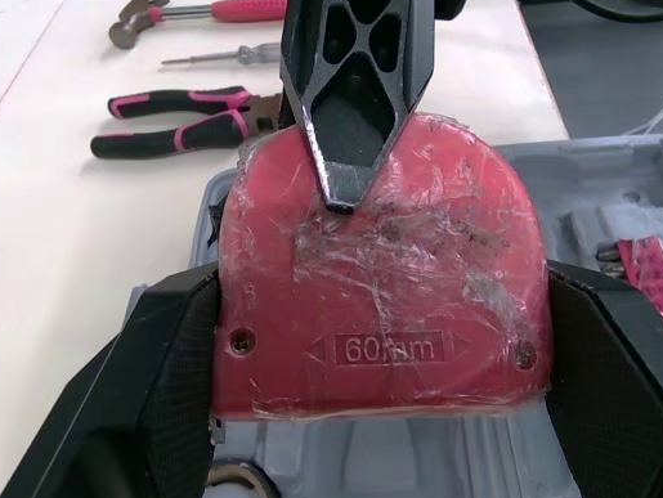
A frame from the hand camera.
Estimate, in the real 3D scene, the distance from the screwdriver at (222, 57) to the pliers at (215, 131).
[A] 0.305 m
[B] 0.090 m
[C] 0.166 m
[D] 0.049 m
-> B
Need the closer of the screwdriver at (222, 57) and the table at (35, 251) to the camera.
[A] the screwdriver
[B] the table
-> B
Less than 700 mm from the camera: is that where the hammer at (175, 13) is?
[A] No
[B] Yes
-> B
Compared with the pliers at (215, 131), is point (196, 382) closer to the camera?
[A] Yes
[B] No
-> A
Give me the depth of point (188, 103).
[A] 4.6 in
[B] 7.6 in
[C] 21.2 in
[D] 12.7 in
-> D
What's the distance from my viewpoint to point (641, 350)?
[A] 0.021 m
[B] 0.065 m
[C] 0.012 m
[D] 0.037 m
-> B
